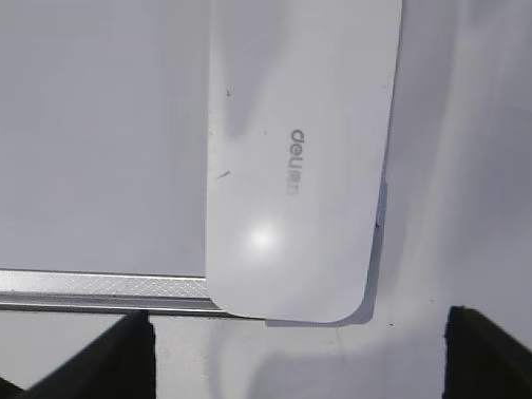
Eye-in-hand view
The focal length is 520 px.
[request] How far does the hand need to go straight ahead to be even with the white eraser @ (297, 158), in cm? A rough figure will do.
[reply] 8 centimeters
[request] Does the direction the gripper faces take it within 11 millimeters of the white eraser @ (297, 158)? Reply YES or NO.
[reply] NO
